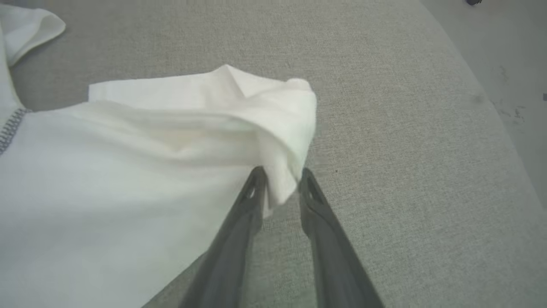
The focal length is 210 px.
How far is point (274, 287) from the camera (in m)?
0.127
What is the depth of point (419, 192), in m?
0.169
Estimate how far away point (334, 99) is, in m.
0.187
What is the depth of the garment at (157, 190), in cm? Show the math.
Real size ≈ 14.8 cm
Edges: (157, 78), (157, 291)
Size in pixels = 291 - 78 = 213 px
Distance from the camera = focal length × real size / size in pixels = 210 × 14.8 / 213 = 14.6 cm
